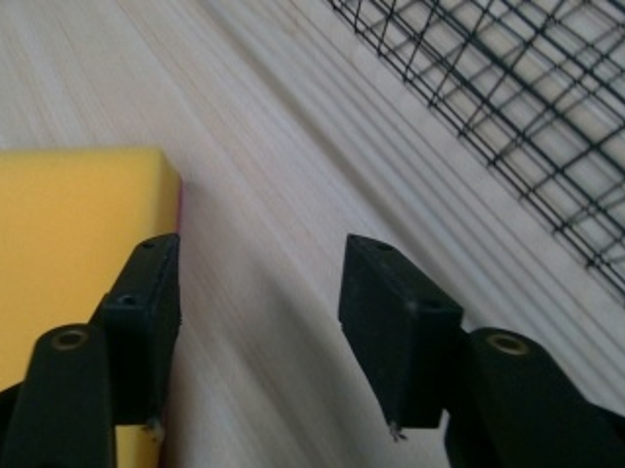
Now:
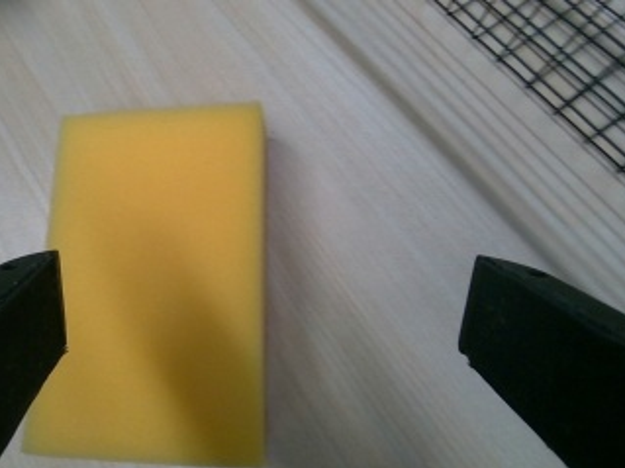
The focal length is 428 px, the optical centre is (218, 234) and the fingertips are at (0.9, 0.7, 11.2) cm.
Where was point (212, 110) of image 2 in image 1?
[108, 153]
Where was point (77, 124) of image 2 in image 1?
out of view
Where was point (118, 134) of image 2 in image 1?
[4, 175]
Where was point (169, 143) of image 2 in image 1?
[58, 188]
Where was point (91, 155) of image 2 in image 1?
out of view
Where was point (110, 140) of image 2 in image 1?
out of view
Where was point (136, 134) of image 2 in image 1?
[23, 176]
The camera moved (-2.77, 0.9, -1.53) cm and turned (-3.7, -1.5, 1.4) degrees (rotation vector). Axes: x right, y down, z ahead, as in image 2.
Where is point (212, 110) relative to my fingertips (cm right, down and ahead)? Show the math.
Match in image 1: (108, 153)
Lens distortion: small
Without the rotation = (108, 153) rotated by (3.7, 1.5, -1.4) degrees = (116, 127)
Disparity in x = 116 - 212 = -96 px
Pixels from centre = 116 - 218 = -102 px
Depth = (focal length * move right - pixels from centre * move ahead) / disparity = (428 * (-2.77) - (-102) * (-1.53)) / (-96) = (-1185.56 - 156.06) / (-96) = -1341.62 / (-96) = 14.0 cm
Right of the camera = (x - centre x) * depth / focal length = (212 - 218) * 14.0 / 428 = -0.2 cm
Down from the camera = (y - centre y) * depth / focal length = (110 - 234) * 14.0 / 428 = -4.1 cm
Offset = (right, down, depth) - fingertips = (-0.2, -4.1, 14.0) - (0.9, 0.7, 11.2) = (-1.1, -4.8, 2.8) cm
Between the fingers? no
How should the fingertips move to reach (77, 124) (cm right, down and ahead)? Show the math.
Match in image 1: out of view, so can't triangulate
Depth ≈ 14.6 cm
Right of the camera = (x - centre x) * depth / focal length = (77 - 218) * 14.6 / 428 = -4.8 cm
Down from the camera = (y - centre y) * depth / focal length = (124 - 234) * 14.6 / 428 = -3.8 cm
Offset = (right, down, depth) - fingertips = (-4.8, -3.8, 14.6) - (0.9, 0.7, 11.2) = (-5.7, -4.5, 3.4) cm
Between the fingers? no
